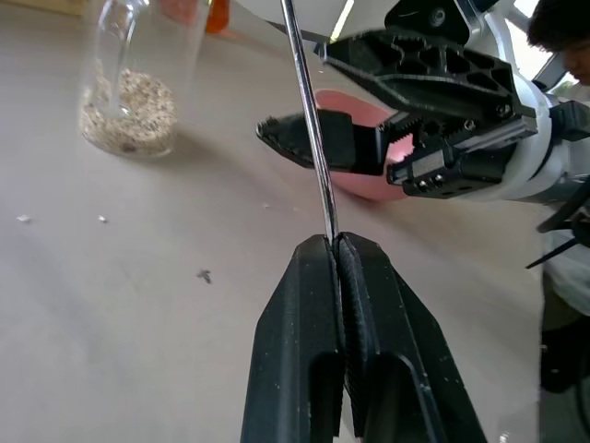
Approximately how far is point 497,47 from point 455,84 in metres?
0.049

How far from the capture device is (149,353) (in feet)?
0.468

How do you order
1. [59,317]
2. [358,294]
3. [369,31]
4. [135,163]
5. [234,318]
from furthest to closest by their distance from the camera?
1. [135,163]
2. [234,318]
3. [59,317]
4. [369,31]
5. [358,294]

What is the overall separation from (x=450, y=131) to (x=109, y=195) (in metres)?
0.178

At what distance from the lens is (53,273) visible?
0.152 meters

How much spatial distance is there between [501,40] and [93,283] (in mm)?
199

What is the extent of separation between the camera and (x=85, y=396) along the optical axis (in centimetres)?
12.1

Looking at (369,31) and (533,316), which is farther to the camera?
(533,316)

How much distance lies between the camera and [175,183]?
234 millimetres

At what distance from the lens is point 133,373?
13.4 cm

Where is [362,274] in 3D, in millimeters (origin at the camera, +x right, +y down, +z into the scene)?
(13, 10, 72)

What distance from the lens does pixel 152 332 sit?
0.149 metres

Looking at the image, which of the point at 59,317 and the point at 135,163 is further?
the point at 135,163

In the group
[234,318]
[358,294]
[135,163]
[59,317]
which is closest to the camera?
[358,294]

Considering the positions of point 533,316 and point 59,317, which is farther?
point 533,316

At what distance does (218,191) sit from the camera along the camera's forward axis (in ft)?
0.799

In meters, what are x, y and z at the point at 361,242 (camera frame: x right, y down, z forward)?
(0.016, 0.005, 0.086)

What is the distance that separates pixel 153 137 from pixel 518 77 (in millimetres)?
199

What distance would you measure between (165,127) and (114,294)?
12.2 cm

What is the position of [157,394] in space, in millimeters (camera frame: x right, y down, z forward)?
(-50, 62, 131)

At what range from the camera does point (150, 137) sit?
231mm

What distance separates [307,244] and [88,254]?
5.01 inches

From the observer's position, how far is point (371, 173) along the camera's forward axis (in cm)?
20.0
